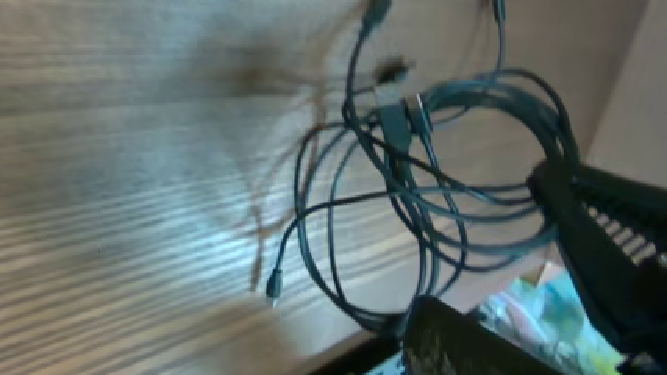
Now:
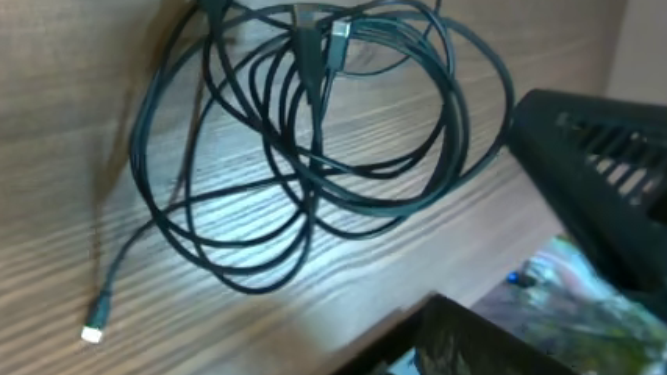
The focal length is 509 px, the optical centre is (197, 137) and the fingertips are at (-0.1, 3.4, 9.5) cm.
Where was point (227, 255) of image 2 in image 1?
[228, 250]
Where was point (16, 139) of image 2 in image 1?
[58, 108]
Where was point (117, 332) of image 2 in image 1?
[115, 310]
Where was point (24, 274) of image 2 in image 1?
[37, 242]
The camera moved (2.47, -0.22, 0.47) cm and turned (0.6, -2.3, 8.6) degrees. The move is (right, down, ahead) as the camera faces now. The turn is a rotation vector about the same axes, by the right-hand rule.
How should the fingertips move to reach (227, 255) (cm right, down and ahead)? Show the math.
Same point in image 1: (228, 250)
Lens distortion: small
Corrected for the turn = (228, 250) rotated by (-0.6, 2.3, -8.6) degrees = (266, 249)
Parallax in x = 266 - 227 = 39 px
Pixels from centre = 266 - 197 = 69 px
Depth = (focal length * move right - pixels from centre * move ahead) / parallax = (509 * 2.47 - 69 * 0.47) / 39 = (1257.23 - 32.43) / 39 = 1224.8 / 39 = 31.4 cm
Right of the camera = (x - centre x) * depth / focal length = (227 - 197) * 31.4 / 509 = 1.9 cm
Down from the camera = (y - centre y) * depth / focal length = (255 - 137) * 31.4 / 509 = 7.3 cm
Offset = (right, down, depth) - fingertips = (1.9, 7.3, 31.4) - (-0.1, 3.4, 9.5) = (2.0, 3.9, 21.9) cm
Between the fingers? no
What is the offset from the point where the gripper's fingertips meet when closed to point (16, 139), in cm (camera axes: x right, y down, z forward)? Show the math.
Same point in image 1: (58, 108)
Lens distortion: small
Corrected for the turn = (58, 108) rotated by (-0.6, 2.3, -8.6) degrees = (77, 133)
Parallax in x = 77 - 16 = 61 px
Pixels from centre = 77 - 197 = -120 px
Depth = (focal length * move right - pixels from centre * move ahead) / parallax = (509 * 2.47 - (-120) * 0.47) / 61 = (1257.23 - (-56.4)) / 61 = 1313.63 / 61 = 21.5 cm
Right of the camera = (x - centre x) * depth / focal length = (16 - 197) * 21.5 / 509 = -7.6 cm
Down from the camera = (y - centre y) * depth / focal length = (139 - 137) * 21.5 / 509 = 0.1 cm
Offset = (right, down, depth) - fingertips = (-7.6, 0.1, 21.5) - (-0.1, 3.4, 9.5) = (-7.5, -3.3, 12.0) cm
Between the fingers? no
